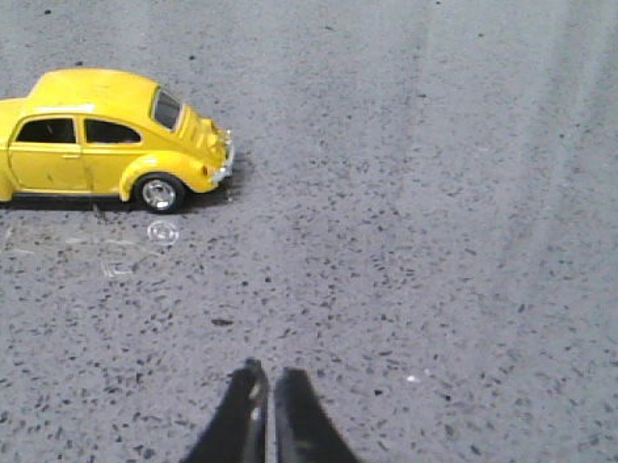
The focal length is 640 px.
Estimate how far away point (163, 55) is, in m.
0.361
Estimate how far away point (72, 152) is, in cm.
22.6
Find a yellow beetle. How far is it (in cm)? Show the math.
Location: (84, 142)
Endpoints: (80, 197), (81, 69)
Size in pixels = √((81 - 80)² + (197 - 69)²) = 128 px
Actual size ≈ 4.9 cm
Depth = focal length · actual size / size in pixels = 640 · 4.9 / 128 = 24.5 cm
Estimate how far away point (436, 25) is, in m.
0.401
